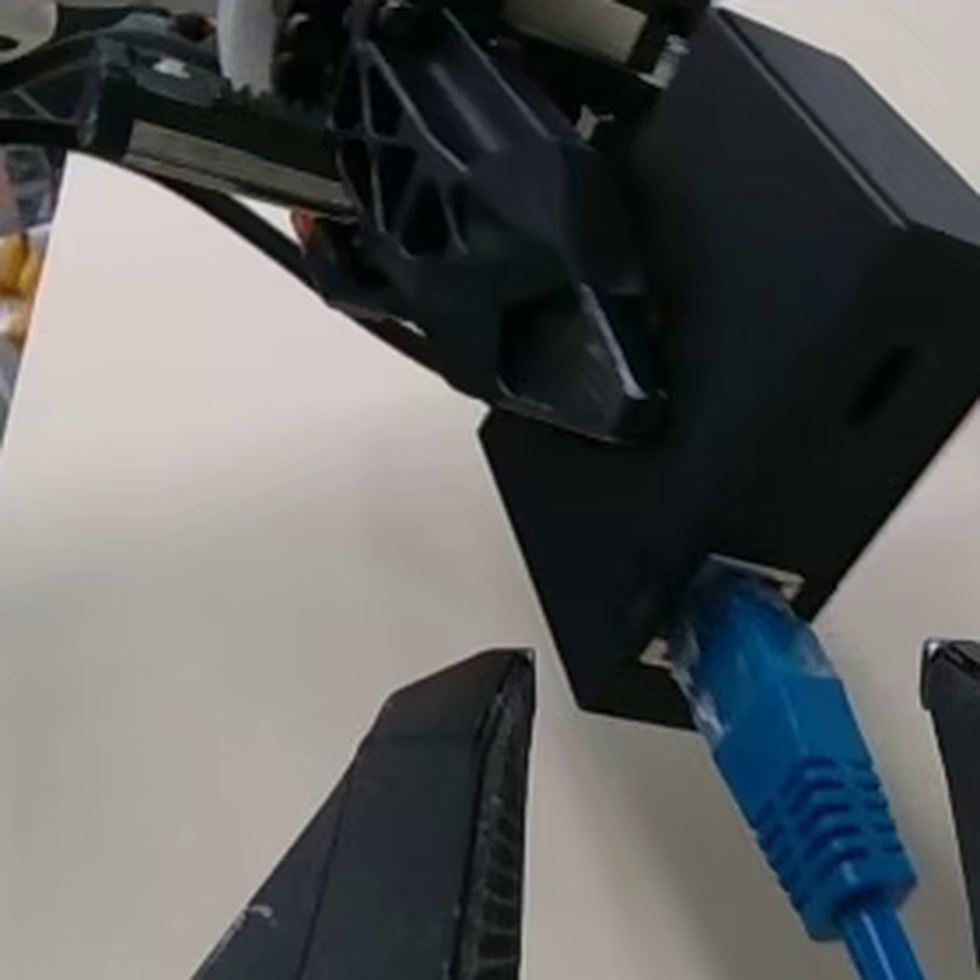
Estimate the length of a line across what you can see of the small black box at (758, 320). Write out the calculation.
Physical size ≈ 5.6 cm
Endpoints: (543, 605), (904, 128)
Size in pixels = √((904 − 543)² + (605 − 128)²) = 598 px
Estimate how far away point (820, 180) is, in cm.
11.2
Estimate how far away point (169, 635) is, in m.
0.33
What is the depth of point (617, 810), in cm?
26.8
